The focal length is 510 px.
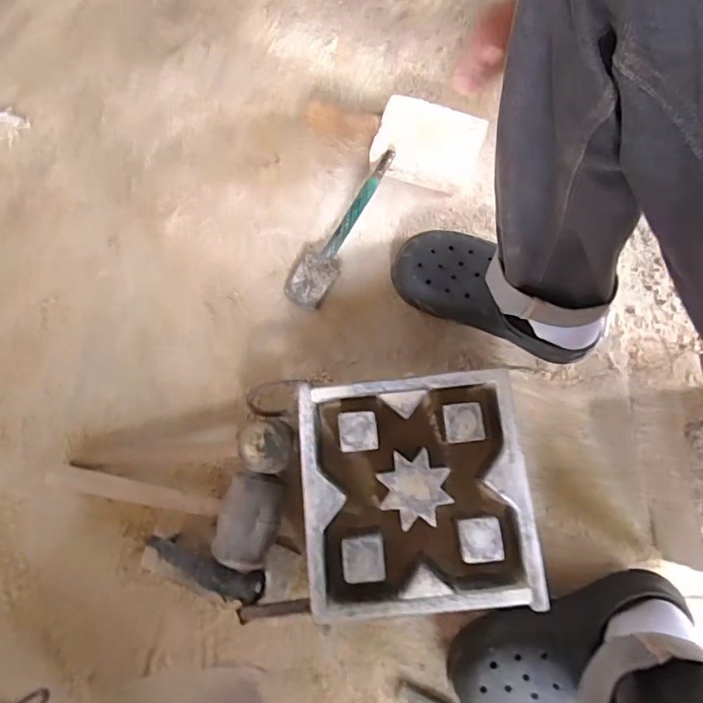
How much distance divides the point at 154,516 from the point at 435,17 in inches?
32.93

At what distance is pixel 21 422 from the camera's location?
2.310 feet

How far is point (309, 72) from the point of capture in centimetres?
74.5

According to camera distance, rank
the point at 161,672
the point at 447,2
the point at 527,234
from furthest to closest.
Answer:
the point at 447,2 > the point at 161,672 > the point at 527,234

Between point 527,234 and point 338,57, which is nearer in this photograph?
point 527,234

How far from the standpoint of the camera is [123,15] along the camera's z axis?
793 mm

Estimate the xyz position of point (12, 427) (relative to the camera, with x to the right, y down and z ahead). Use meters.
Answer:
(-0.443, 0.094, 0.706)

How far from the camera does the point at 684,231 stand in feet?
1.127

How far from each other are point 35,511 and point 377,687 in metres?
0.468

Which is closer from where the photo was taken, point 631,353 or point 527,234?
point 527,234

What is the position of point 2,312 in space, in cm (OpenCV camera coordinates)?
(-49.9, -6.1, 75.8)

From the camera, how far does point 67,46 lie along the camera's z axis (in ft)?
2.615

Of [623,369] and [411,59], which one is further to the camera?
[411,59]

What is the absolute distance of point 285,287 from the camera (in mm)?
703

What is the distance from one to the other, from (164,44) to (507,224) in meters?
0.658

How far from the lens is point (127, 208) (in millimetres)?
739

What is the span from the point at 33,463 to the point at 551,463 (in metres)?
0.663

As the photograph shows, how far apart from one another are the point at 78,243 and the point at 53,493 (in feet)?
1.130

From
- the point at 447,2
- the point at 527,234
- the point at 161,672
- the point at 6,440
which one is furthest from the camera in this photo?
the point at 447,2

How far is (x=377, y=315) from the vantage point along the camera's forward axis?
2.303 ft

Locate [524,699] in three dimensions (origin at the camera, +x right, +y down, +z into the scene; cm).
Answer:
(18.1, 35.6, 56.0)

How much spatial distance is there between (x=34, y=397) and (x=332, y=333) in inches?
15.95

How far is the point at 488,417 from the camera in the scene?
2.008 feet
